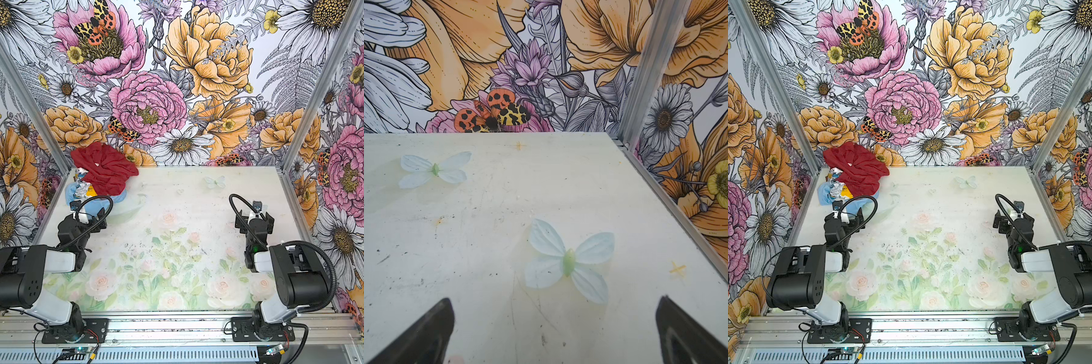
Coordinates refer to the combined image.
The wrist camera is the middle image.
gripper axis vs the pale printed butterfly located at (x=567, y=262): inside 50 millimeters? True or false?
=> False
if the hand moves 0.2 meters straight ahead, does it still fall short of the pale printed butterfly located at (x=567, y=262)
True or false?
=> False
